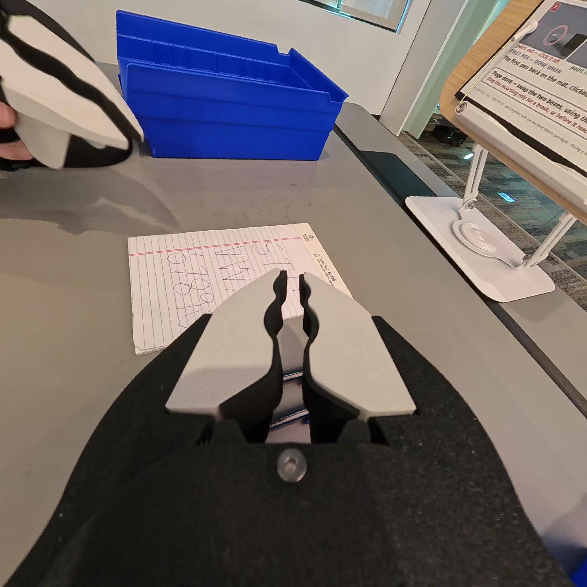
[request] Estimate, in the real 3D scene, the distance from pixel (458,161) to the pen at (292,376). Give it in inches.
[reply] 147.1
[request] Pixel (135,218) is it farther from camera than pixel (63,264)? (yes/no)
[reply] yes
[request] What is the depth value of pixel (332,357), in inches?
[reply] 3.0
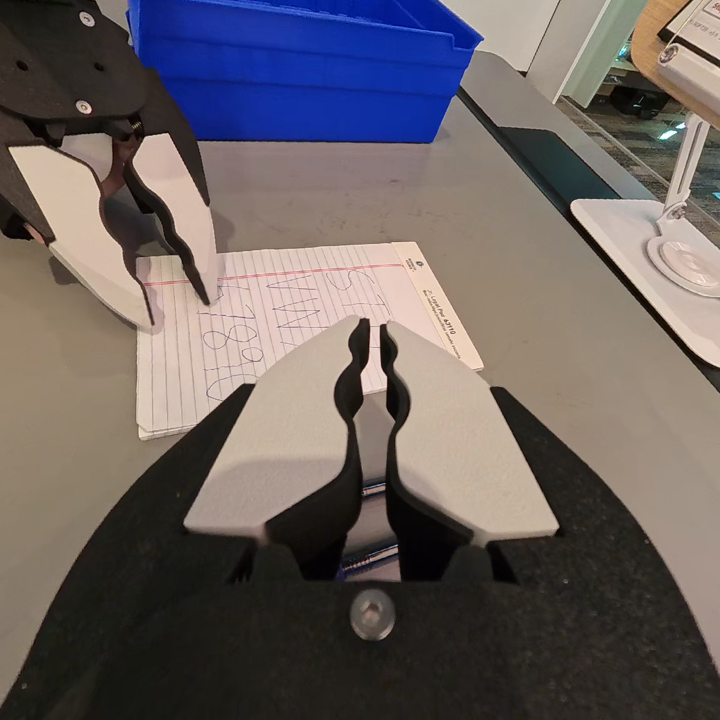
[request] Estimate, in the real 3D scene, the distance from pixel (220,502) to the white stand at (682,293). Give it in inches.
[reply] 17.2
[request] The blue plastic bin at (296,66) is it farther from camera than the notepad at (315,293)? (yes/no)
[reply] yes
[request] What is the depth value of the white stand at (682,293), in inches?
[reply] 13.4
